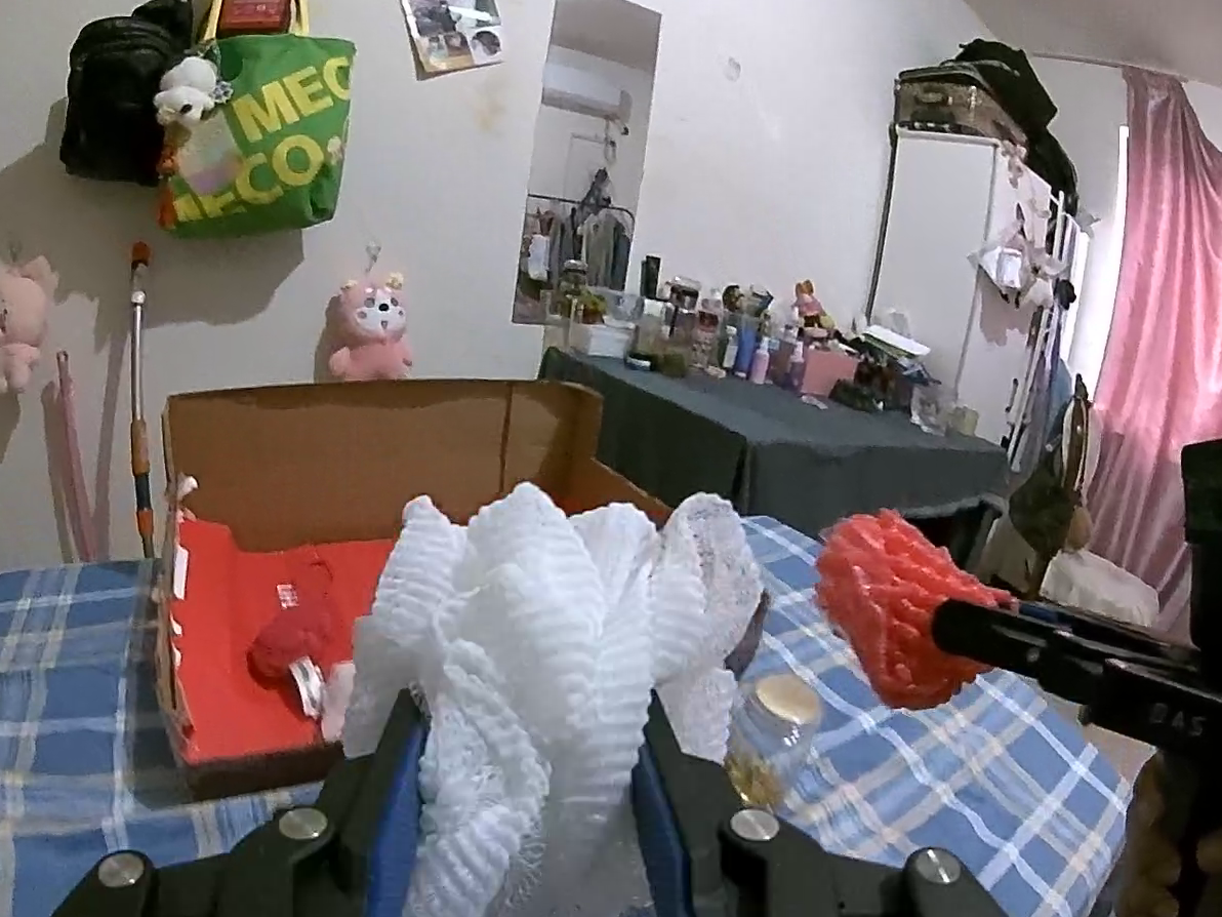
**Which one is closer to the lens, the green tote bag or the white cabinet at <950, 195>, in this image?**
The green tote bag

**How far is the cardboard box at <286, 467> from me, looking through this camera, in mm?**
Approx. 471 mm

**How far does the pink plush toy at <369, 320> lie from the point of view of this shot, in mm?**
Approx. 1157 mm

